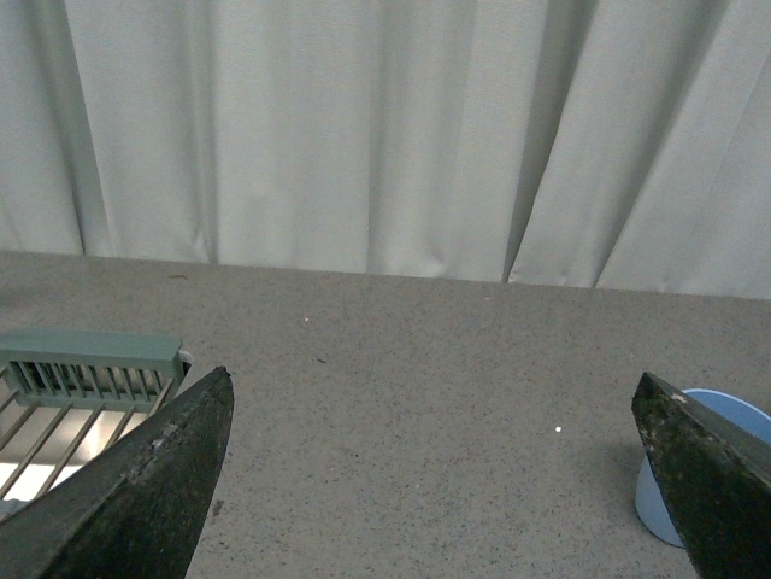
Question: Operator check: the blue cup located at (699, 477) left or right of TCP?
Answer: Looks like right.

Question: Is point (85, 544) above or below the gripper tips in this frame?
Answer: Point (85, 544) appears below the gripper tips in the frame.

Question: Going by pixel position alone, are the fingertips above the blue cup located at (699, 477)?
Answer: Yes.

